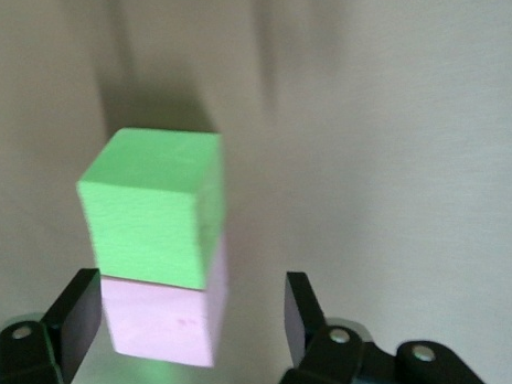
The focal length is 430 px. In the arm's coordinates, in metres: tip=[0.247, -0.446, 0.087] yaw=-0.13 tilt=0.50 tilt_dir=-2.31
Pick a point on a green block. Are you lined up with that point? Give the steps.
Green block: pixel (152, 202)
Where the gripper would land: (251, 170)
Error right in the picture ≈ -0.033 m
Error up in the picture ≈ 0.014 m (as if seen from straight overhead; perspective puts the point's pixel below the landing spot)
Picture right, in the arm's axes = (cos(yaw), sin(yaw)) = (cos(-0.13), sin(-0.13)) = (0.992, -0.130)
Picture up, in the arm's axes = (-sin(yaw), cos(yaw)) = (0.130, 0.992)
Move = error right · picture right + error up · picture up = -0.033 · (0.992, -0.130) + 0.014 · (0.130, 0.992) = (-0.031, 0.018) m
Target = tip + move = (0.247, -0.446) + (-0.031, 0.018) = (0.216, -0.428) m
Distance to move = √((-0.031)² + 0.018²) = 0.036 m
Lined up (within 0.02 m)? 0.036 ≥ 0.02, so no
